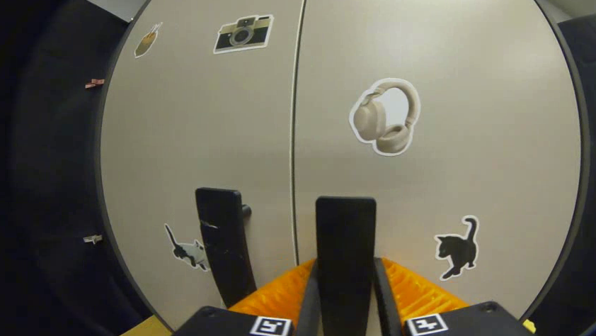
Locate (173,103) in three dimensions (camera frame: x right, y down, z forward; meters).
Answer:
(-0.110, -0.059, 0.167)

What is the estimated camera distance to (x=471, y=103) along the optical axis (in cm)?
11.0

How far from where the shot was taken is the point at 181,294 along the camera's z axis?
19.5 cm

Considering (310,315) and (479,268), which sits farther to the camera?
(479,268)

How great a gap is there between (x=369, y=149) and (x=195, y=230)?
6.11 inches

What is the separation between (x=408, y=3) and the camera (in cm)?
11.2

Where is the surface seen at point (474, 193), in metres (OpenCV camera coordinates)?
(0.114, 0.021, 0.114)

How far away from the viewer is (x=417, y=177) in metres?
0.124

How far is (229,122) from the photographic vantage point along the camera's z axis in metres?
0.153

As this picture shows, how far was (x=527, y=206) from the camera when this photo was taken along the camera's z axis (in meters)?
0.101

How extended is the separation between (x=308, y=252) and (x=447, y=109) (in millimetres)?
142

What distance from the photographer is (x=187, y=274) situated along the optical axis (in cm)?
18.4

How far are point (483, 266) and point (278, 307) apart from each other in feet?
0.500

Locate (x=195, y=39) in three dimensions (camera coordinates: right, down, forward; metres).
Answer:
(-0.102, -0.127, 0.160)

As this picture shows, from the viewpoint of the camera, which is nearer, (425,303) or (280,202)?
(425,303)

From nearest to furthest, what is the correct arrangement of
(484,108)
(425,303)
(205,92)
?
1. (425,303)
2. (484,108)
3. (205,92)

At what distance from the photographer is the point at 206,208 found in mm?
124

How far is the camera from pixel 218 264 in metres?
0.127

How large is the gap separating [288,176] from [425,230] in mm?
98

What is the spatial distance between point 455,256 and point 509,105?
0.432ft

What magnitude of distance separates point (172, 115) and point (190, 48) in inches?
2.77

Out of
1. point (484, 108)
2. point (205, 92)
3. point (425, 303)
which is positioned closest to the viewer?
point (425, 303)
